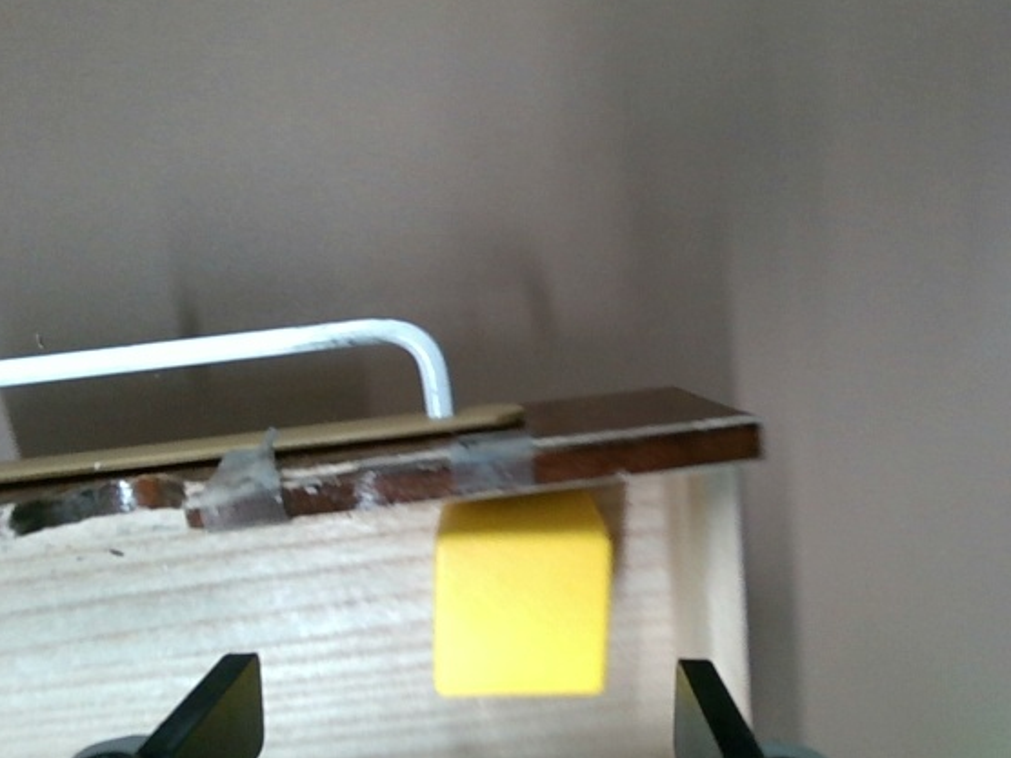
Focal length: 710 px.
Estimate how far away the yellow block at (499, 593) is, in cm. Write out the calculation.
Actual size: about 4.8 cm
Endpoints: (435, 593), (608, 593)
Apparent size = 608 - 435 = 173 px
Depth = focal length * actual size / apparent size = 710 * 4.8 / 173 = 19.7 cm
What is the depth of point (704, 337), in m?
0.35
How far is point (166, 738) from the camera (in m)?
0.12
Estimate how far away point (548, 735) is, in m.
0.25
